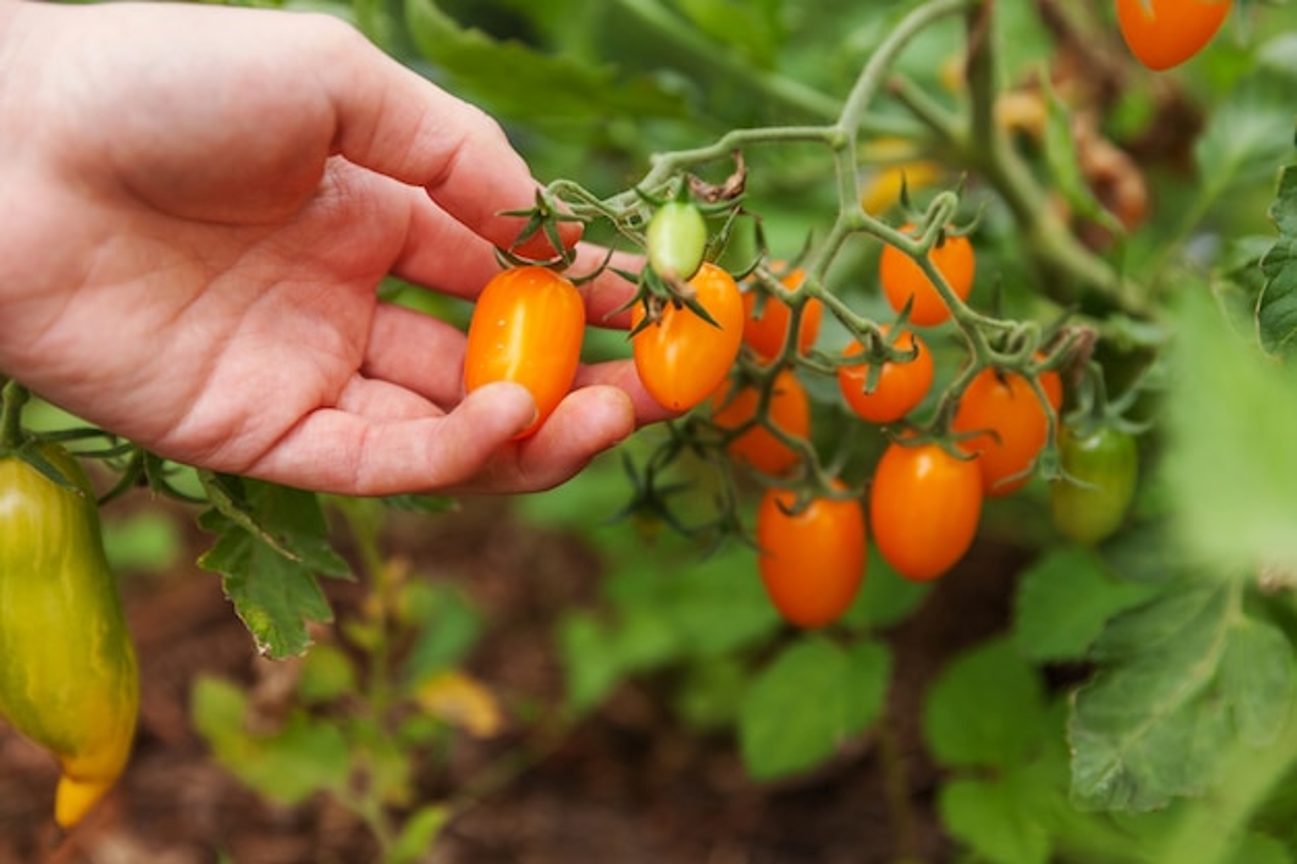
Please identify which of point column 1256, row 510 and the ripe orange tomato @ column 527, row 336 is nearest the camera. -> Point column 1256, row 510 is nearer the lens.
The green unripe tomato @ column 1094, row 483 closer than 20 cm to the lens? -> no
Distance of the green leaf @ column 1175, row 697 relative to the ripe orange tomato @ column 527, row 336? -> I get 17.3 cm.
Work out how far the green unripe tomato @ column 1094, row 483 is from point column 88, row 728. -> Looks like 23.7 cm.
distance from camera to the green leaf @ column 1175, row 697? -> Estimated at 47.9 cm.
